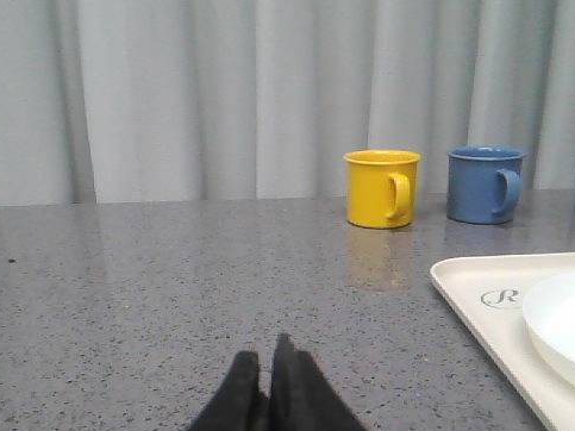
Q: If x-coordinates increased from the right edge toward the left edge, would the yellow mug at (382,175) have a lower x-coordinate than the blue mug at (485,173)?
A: no
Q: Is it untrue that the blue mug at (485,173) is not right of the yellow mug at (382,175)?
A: yes
